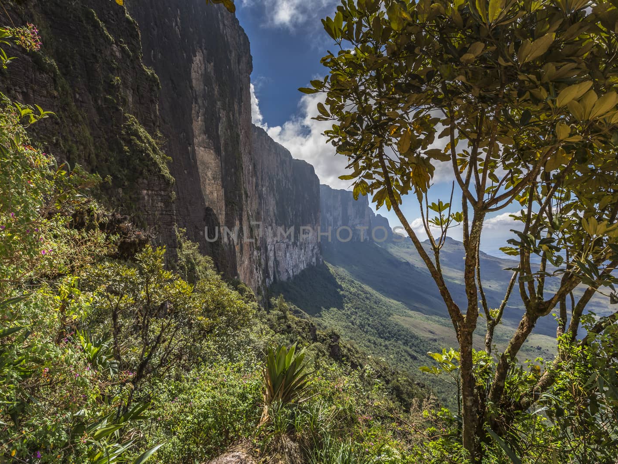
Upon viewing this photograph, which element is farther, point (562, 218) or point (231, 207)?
point (231, 207)

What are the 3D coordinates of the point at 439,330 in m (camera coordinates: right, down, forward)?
(28.23, 21.25, 59.93)

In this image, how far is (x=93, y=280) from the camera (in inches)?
186

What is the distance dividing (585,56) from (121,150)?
16.5 meters

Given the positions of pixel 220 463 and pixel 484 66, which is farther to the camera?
pixel 220 463

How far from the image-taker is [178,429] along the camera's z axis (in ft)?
9.38

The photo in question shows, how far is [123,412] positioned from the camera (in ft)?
11.9

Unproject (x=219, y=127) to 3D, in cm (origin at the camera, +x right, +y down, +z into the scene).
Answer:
(-1008, -1169, 3039)

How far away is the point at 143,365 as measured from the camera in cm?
488

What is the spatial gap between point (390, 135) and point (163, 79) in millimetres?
27282

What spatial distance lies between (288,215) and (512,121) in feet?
225

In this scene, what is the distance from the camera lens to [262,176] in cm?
5796

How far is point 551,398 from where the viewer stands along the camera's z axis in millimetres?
1527

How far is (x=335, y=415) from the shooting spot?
2942 millimetres

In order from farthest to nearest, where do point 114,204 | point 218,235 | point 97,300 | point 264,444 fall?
1. point 218,235
2. point 114,204
3. point 97,300
4. point 264,444

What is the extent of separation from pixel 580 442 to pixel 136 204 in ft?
51.8

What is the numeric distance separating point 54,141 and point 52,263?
1086 centimetres

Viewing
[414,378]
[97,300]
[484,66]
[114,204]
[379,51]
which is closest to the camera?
[484,66]

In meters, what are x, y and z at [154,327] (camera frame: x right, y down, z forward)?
(-3.67, 2.26, 6.38)

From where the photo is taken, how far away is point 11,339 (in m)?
1.67

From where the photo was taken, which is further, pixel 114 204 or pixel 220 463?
pixel 114 204

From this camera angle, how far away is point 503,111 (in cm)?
135

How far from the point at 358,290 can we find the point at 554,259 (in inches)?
2799
